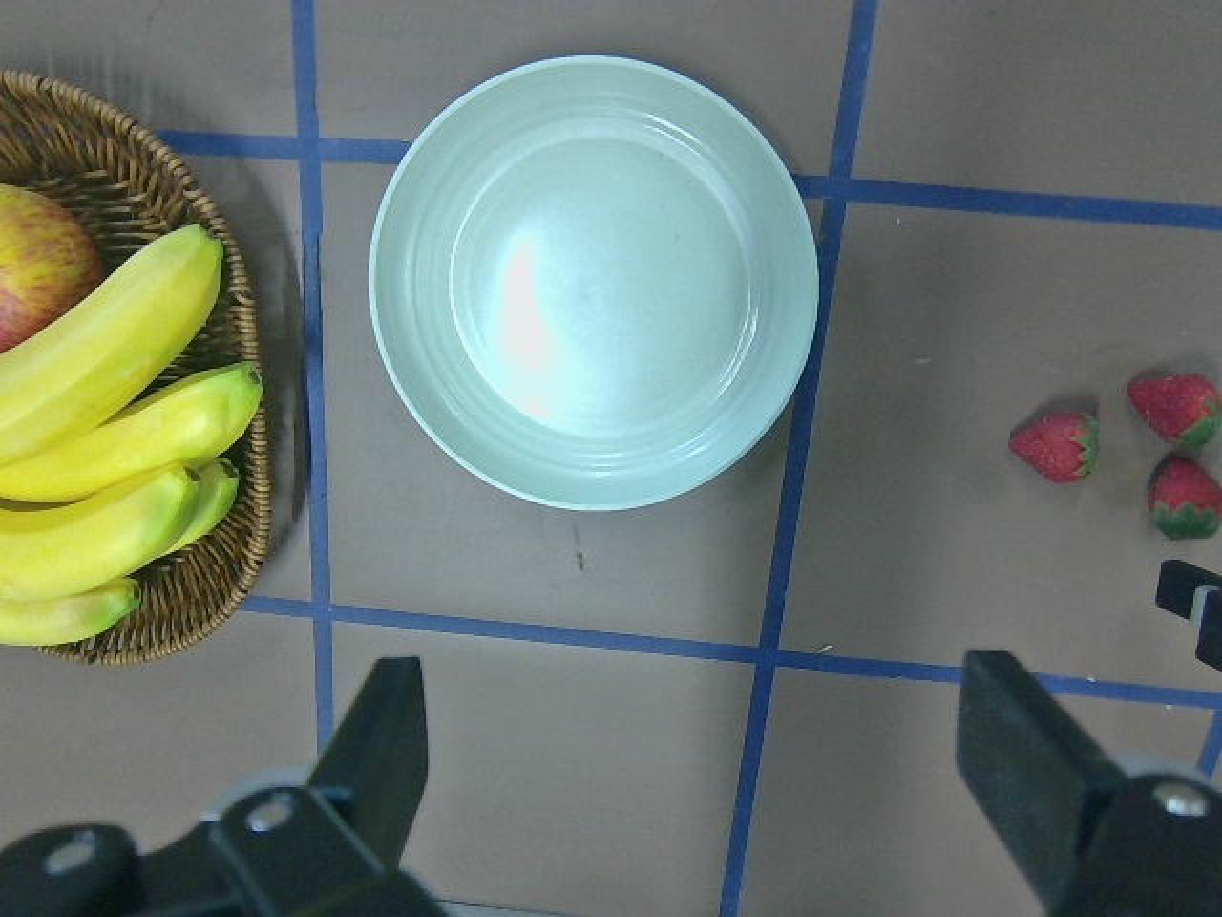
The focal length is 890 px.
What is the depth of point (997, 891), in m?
0.510
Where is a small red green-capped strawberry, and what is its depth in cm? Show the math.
Position in the image: (1058, 444)
Edge pixels: (1053, 415), (1053, 480)
Span in pixels = 480 - 415 = 65 px
Actual span ≈ 2.9 cm
Distance from the camera = focal length * actual span / span in pixels = 890 * 2.9 / 65 = 39.7 cm
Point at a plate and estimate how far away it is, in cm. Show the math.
Position in the image: (596, 268)
Edge pixels: (592, 56), (592, 509)
Span in pixels = 509 - 56 = 453 px
Actual span ≈ 19.7 cm
Distance from the camera = focal length * actual span / span in pixels = 890 * 19.7 / 453 = 38.7 cm
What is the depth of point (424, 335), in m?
0.414
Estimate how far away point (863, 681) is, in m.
0.473
